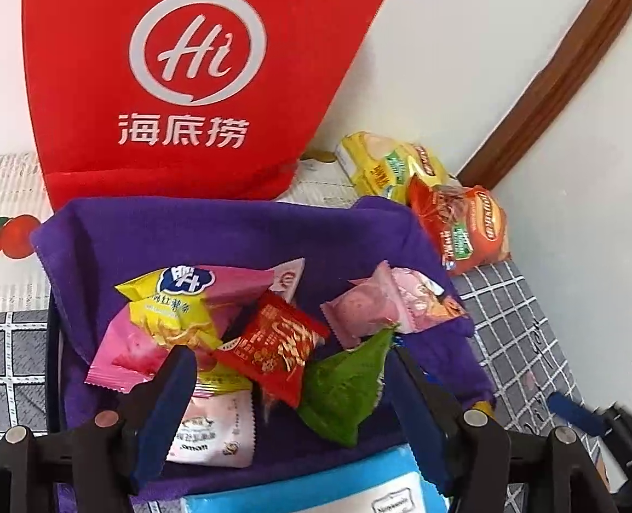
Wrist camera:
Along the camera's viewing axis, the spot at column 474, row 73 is 417 mm out.
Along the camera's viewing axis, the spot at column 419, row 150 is 431 mm out.
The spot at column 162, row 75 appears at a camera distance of 173 mm.
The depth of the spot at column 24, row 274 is 189 mm.
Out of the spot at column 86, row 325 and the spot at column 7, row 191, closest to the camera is the spot at column 86, row 325.
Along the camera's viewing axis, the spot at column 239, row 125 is 231 mm out.
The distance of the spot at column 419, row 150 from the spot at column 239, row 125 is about 286 mm.
